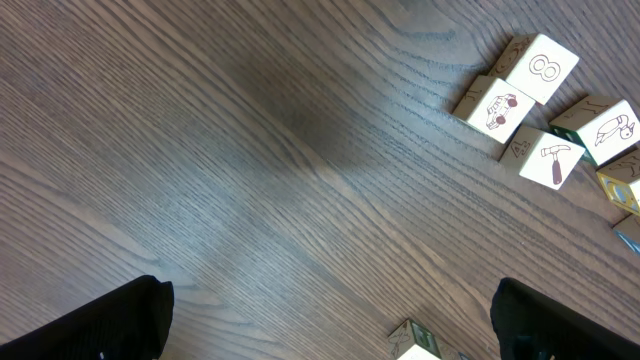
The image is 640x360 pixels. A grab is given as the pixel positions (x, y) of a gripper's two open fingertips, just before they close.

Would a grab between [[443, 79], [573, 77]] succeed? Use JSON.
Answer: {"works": true}

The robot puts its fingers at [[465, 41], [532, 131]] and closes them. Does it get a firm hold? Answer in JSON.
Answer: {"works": false, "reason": "blocked"}

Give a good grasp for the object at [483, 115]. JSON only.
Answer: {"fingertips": [[471, 141], [539, 29]]}

